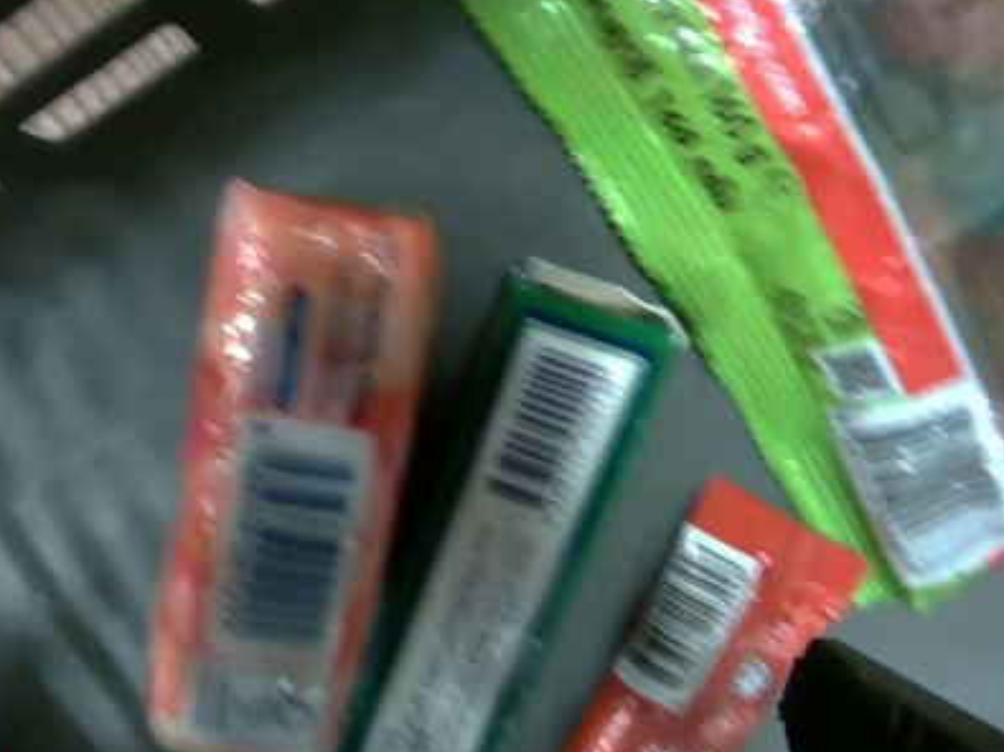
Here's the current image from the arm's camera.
(1) Taking the red packet @ <761, 580> as the fixed target, in which direction, right or left, must the green packet @ <578, 341> travel within the frame?
Solution: right
(2) Fingers open to 1.3 inches. Is the white barcode label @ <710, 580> narrow enough for them?
Solution: Yes.
(3) Vertically in the frame, which direction is the green packet @ <578, 341> from the white barcode label: down or up?
Solution: up
(4) Looking at the frame, which way is the red packet @ <761, 580> from the green packet @ <578, 341>, up or down?
Solution: down
